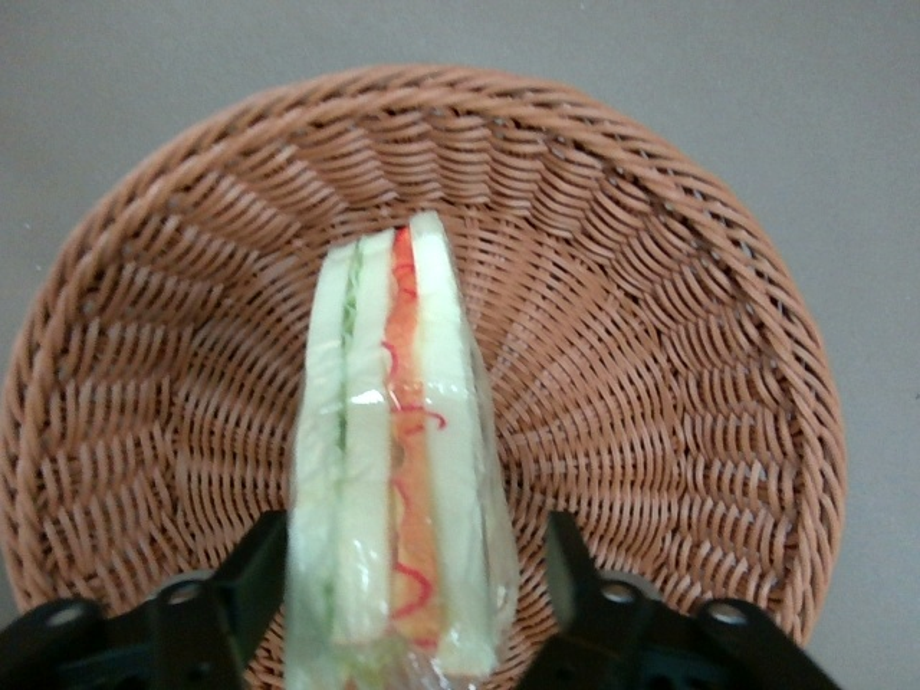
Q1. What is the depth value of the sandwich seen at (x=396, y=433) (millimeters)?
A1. 146mm

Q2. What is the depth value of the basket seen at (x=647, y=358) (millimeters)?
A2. 232mm

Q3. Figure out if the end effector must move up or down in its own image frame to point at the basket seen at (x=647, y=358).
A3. up

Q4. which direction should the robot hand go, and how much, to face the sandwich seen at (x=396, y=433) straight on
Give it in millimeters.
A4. 6mm to the left; 34mm up

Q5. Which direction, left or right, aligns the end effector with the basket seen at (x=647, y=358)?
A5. right

